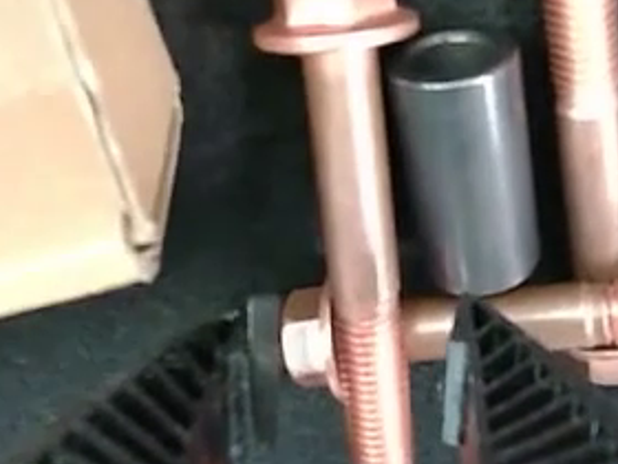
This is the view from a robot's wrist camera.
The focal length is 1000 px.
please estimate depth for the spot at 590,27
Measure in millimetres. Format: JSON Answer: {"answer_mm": 126}
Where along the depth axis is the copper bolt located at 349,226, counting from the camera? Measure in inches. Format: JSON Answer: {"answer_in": 5.3}
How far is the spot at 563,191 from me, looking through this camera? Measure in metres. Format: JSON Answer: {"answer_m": 0.144}
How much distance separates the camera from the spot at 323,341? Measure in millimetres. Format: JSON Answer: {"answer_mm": 142}
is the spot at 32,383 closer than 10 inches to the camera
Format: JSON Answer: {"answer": true}
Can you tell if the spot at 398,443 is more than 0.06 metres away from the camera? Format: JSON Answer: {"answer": true}
